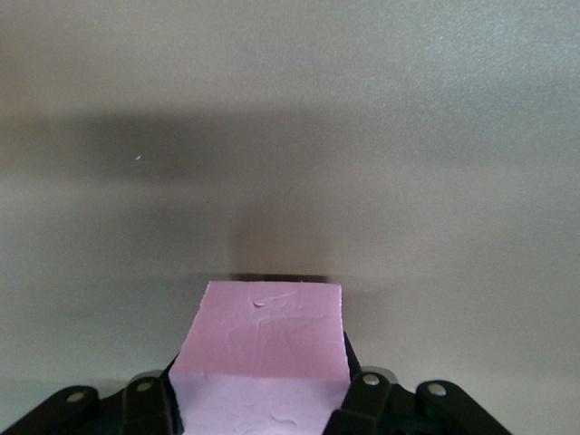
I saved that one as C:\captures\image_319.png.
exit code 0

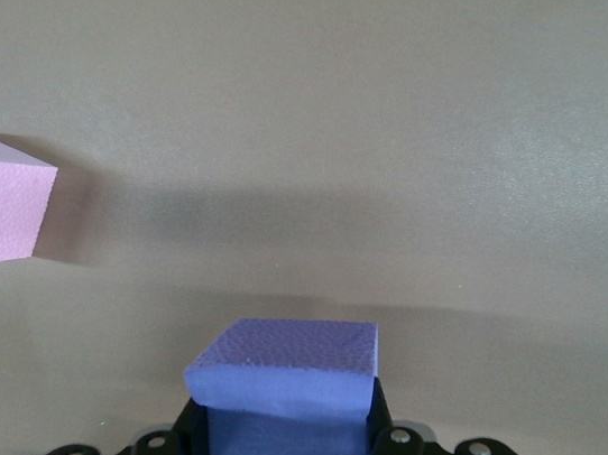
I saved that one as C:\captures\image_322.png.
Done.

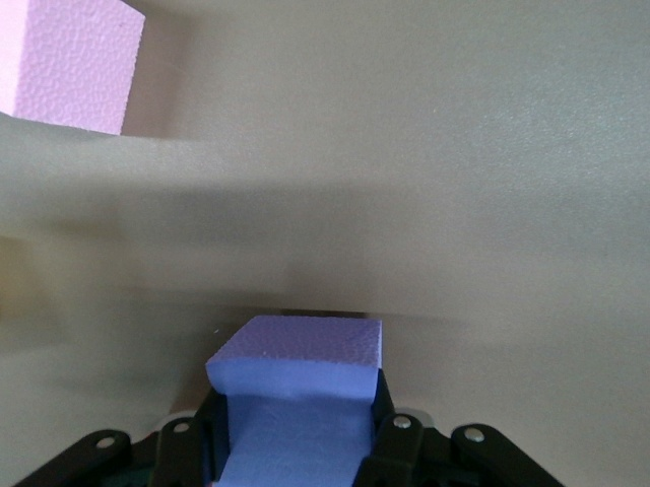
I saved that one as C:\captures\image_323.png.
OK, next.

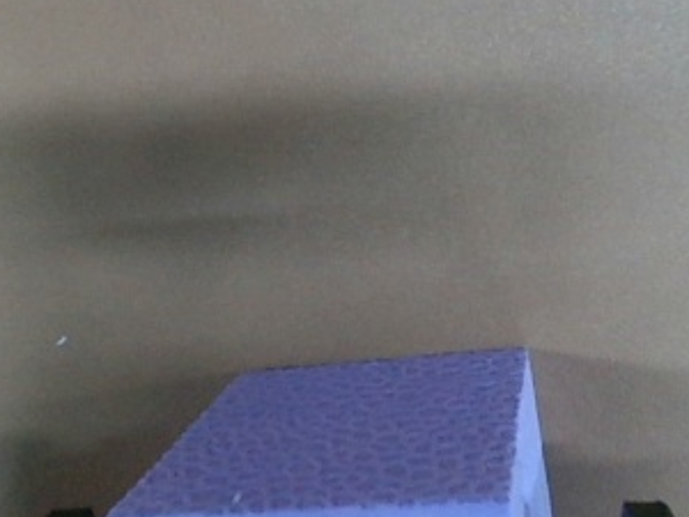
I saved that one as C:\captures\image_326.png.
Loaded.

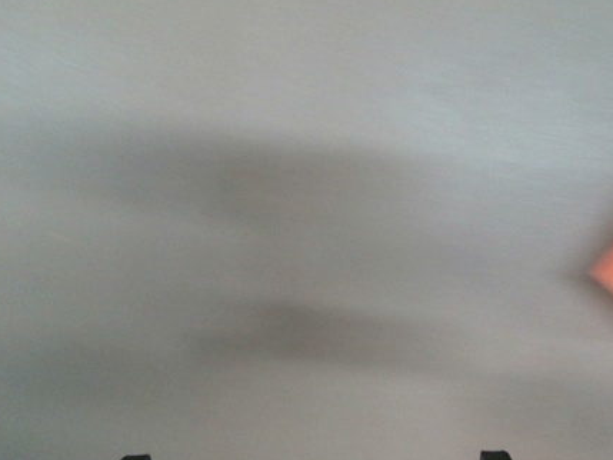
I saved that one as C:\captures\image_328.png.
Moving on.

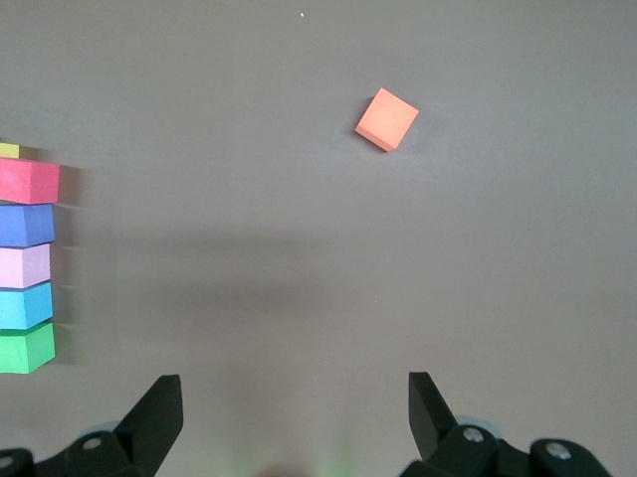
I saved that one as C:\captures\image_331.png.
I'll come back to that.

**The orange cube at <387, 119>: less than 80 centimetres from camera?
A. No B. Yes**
B. Yes

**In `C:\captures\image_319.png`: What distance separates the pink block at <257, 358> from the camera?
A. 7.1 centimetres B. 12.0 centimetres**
B. 12.0 centimetres

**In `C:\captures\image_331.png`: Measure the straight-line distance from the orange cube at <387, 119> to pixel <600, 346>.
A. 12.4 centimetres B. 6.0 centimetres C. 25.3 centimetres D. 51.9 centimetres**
D. 51.9 centimetres

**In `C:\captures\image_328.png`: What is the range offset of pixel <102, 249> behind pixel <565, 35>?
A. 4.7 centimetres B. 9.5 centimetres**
A. 4.7 centimetres

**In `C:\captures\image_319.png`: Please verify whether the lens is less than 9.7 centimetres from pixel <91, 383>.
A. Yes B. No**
B. No

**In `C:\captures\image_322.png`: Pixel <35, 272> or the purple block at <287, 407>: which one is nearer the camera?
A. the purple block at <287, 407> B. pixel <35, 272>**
A. the purple block at <287, 407>

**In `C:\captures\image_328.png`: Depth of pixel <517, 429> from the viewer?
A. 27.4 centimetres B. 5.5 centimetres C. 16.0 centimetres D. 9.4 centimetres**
A. 27.4 centimetres

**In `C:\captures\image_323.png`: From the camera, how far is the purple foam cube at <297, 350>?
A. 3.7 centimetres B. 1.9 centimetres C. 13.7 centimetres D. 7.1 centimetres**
C. 13.7 centimetres

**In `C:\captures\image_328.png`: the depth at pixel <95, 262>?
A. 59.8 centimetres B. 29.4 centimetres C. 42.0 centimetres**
B. 29.4 centimetres

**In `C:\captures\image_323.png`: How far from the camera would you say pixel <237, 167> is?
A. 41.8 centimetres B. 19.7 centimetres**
B. 19.7 centimetres

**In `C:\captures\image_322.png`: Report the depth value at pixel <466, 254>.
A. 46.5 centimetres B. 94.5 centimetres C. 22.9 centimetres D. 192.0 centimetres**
C. 22.9 centimetres

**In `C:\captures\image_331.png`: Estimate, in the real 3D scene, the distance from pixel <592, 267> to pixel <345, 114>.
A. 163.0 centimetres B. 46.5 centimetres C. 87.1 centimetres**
B. 46.5 centimetres

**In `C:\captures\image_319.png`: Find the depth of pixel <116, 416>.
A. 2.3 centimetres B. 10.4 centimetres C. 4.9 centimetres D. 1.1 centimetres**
B. 10.4 centimetres

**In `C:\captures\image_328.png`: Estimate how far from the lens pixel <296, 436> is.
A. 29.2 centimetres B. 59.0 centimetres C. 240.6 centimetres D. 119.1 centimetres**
A. 29.2 centimetres

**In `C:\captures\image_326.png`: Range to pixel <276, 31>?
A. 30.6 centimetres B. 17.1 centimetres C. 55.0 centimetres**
B. 17.1 centimetres

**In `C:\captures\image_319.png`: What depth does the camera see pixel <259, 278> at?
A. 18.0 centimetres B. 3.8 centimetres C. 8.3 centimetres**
A. 18.0 centimetres

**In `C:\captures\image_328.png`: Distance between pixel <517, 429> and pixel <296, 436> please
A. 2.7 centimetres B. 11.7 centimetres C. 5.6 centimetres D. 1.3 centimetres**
B. 11.7 centimetres

